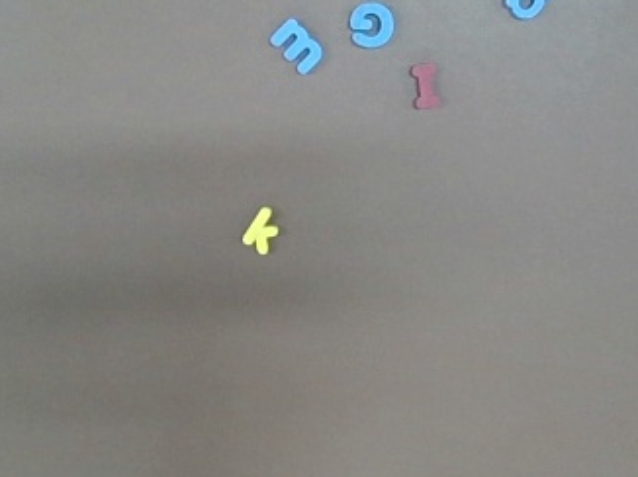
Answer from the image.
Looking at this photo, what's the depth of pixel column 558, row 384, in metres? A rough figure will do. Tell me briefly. I'd say 0.61 m.
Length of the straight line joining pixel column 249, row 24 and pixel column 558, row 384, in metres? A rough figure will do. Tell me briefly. My estimate is 0.37 m.
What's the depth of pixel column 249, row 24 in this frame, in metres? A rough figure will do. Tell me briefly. I'd say 0.56 m.
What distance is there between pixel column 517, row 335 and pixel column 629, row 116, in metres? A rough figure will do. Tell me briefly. The distance is about 0.19 m.
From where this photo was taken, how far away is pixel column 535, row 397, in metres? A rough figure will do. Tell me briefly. It's about 0.62 m away.
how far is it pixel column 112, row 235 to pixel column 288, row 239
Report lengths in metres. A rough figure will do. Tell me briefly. Estimated: 0.14 m.
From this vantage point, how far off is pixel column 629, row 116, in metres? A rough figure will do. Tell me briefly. 0.56 m or so.
